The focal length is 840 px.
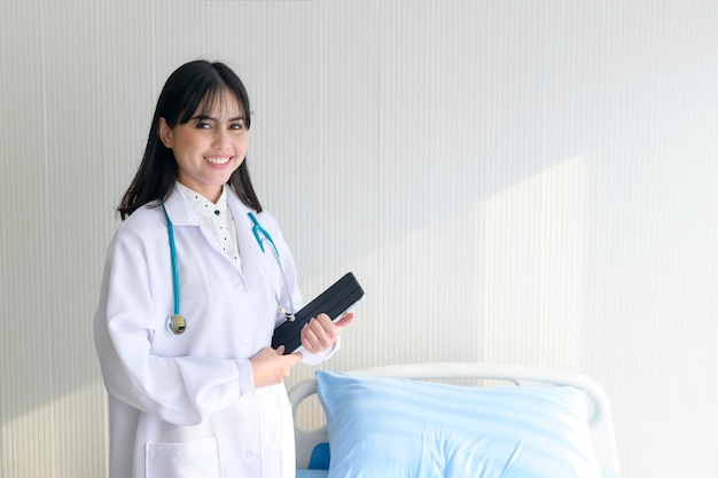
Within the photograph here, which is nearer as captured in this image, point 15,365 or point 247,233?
point 247,233

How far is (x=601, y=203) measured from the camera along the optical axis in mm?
2236

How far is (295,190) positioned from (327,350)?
706 millimetres

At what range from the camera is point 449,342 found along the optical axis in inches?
88.8

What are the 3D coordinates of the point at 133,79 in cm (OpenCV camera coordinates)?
(-58, -41, 215)

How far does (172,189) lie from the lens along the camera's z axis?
154 centimetres

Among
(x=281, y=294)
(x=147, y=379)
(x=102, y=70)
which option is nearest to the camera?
(x=147, y=379)

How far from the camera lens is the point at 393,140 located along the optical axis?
2.21m

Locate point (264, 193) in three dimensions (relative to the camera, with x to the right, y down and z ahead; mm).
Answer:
(-248, -120, 2205)

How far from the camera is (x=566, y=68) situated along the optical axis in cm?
221

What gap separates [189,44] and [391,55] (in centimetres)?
52

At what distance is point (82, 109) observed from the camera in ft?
7.05

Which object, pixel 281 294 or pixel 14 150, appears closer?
pixel 281 294

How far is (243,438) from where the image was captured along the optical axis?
4.79 ft

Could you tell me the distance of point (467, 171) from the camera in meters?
2.22

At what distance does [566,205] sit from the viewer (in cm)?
223

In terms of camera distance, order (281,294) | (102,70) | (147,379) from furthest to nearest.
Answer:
1. (102,70)
2. (281,294)
3. (147,379)

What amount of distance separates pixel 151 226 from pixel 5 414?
1.06m

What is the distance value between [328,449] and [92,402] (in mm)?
639

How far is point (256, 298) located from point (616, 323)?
1146 millimetres

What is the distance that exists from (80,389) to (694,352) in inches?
64.3

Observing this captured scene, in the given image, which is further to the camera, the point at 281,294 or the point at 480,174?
the point at 480,174

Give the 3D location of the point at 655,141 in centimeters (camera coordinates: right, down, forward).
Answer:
(78, -26, 222)
